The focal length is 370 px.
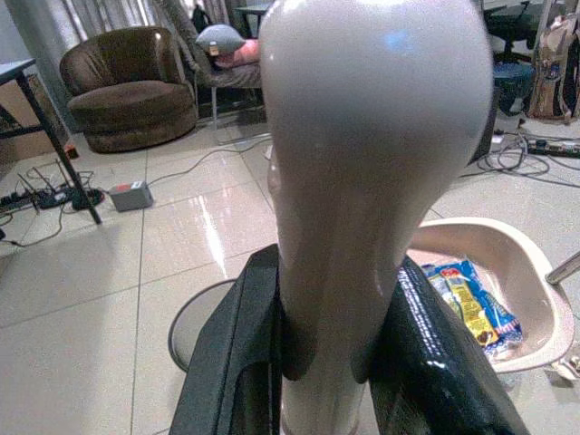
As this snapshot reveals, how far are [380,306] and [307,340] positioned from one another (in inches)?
0.54

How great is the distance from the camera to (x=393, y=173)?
6.1 cm

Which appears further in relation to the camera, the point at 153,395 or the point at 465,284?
the point at 153,395

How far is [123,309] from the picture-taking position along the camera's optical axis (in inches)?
44.08

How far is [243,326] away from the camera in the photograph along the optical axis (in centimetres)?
6.2

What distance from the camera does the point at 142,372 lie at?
92.8cm

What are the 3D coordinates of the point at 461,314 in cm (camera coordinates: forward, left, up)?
(54.1, -24.9, -14.0)

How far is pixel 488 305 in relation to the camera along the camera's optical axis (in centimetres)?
54.7

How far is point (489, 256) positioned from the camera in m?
0.577

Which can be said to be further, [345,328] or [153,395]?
[153,395]

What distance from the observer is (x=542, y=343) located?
472mm

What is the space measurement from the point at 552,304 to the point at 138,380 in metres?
0.887

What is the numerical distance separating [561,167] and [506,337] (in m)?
1.196

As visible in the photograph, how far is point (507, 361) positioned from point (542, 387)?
40.2 centimetres

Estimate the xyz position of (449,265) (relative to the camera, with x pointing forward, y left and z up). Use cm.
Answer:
(59.6, -25.3, -7.5)

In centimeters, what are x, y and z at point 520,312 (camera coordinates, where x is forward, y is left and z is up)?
(53.2, -33.0, -13.4)

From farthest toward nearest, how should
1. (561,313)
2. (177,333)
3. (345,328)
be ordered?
(177,333)
(561,313)
(345,328)

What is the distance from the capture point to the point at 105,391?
89.9 cm

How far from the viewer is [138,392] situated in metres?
0.885

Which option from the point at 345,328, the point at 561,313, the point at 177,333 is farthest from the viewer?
the point at 177,333

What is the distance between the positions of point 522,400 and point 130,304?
104.4 centimetres

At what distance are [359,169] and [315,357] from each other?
3.5 centimetres
